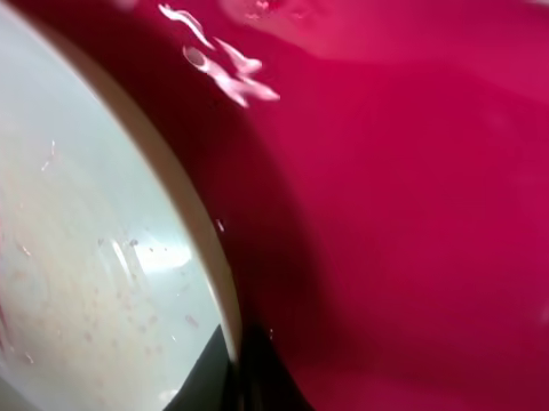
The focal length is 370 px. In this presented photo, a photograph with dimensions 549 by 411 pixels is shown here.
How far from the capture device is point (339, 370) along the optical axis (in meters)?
0.092

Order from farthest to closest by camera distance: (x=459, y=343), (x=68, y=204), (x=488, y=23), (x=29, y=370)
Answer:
1. (x=29, y=370)
2. (x=68, y=204)
3. (x=459, y=343)
4. (x=488, y=23)

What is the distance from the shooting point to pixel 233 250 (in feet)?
0.291

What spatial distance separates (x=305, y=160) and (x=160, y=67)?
38 millimetres

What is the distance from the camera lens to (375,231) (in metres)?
0.076

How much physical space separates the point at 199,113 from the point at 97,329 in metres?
0.081

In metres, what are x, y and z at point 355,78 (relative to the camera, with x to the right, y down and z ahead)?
(0.014, -0.023, 0.067)

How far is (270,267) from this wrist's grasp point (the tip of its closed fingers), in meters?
0.023

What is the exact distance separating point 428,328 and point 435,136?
0.040 metres

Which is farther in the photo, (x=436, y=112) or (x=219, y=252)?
(x=219, y=252)

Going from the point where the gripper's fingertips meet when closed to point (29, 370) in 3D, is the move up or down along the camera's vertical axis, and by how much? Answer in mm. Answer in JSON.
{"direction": "down", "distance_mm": 31}

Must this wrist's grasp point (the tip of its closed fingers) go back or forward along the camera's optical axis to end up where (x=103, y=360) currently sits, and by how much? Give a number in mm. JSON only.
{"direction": "forward", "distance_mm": 25}

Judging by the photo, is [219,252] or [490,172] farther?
[219,252]

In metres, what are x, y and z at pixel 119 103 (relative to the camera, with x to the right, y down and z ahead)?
(-0.037, -0.025, 0.086)

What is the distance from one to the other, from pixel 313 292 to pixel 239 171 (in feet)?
0.106

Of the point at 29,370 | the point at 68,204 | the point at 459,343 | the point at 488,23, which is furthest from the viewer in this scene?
the point at 29,370

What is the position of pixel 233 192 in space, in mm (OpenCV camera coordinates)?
(-9, -3, 84)

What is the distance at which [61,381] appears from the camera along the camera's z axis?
0.132 m

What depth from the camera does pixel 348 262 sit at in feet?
0.264

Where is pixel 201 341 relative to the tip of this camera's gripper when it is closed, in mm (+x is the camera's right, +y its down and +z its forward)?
(-11, 3, 6)

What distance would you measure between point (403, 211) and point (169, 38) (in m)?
0.059

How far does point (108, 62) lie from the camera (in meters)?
0.083

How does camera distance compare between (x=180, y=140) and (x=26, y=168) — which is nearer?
(x=180, y=140)

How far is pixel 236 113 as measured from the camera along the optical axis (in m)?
0.077

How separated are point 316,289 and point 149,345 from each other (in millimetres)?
58

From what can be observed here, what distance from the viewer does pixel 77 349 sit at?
122mm

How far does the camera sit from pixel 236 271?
91 millimetres
